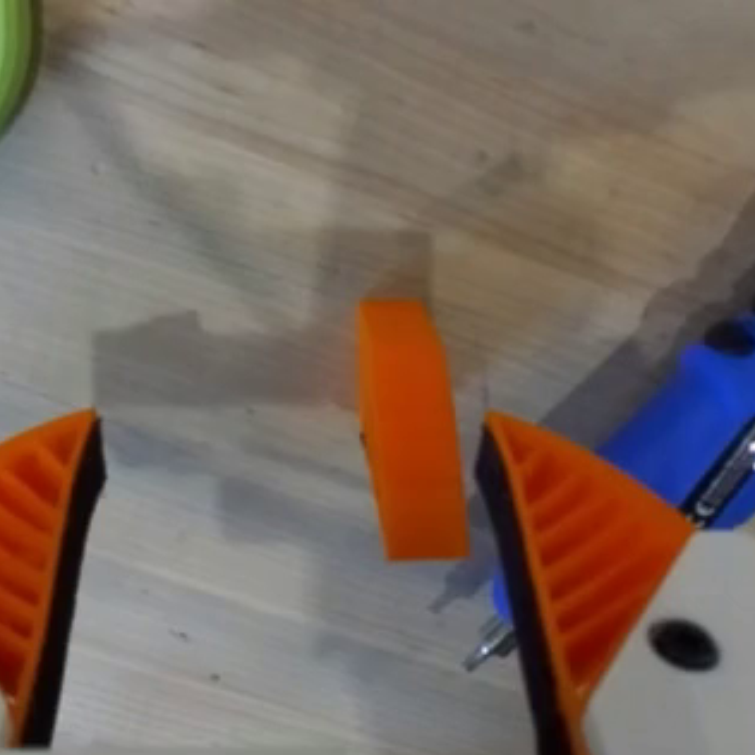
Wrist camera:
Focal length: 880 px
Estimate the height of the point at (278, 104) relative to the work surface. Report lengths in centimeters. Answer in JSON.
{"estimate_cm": 0.0}

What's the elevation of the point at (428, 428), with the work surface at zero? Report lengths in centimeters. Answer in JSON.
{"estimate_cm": 8.1}

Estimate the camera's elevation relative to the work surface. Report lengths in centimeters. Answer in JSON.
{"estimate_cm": 27.0}

